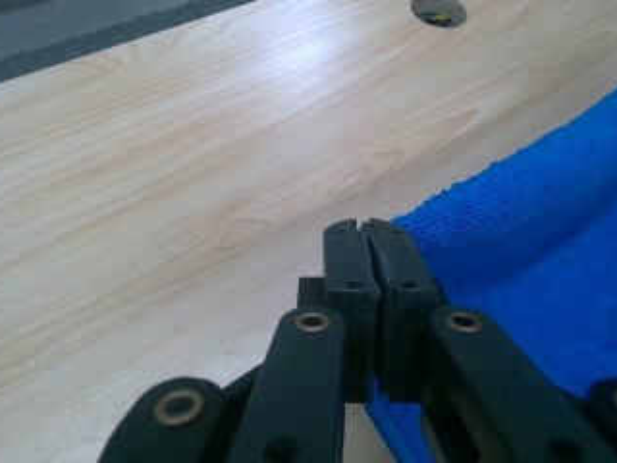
1. Point (230, 143) is how far from the camera, in mm?
approximately 264mm
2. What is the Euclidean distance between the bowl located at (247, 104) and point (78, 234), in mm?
not visible
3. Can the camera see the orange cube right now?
no
